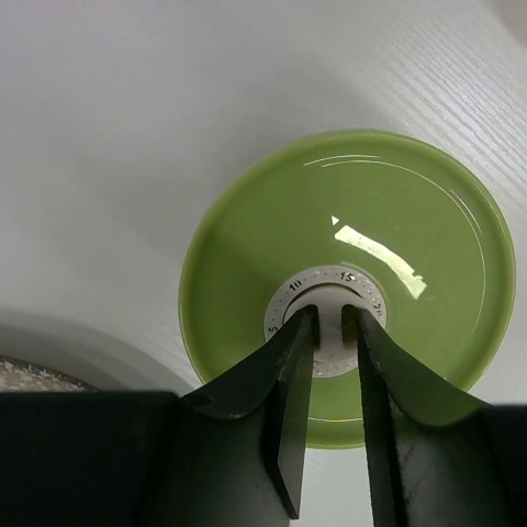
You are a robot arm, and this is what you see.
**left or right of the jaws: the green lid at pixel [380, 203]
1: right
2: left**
1

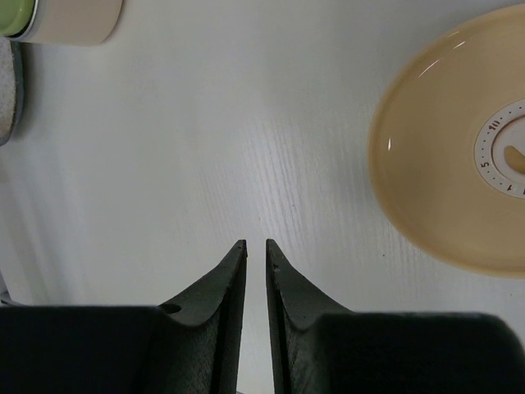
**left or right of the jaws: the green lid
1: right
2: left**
2

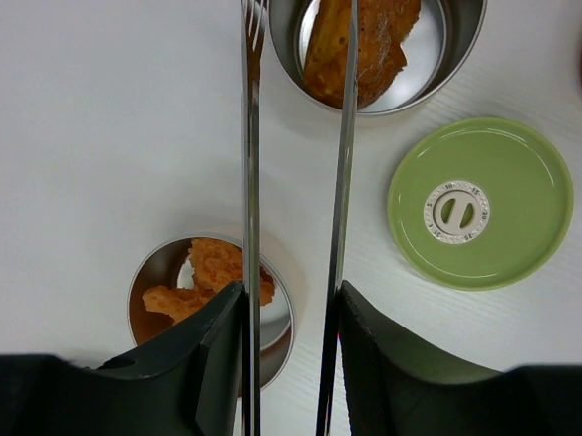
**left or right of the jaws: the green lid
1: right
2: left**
1

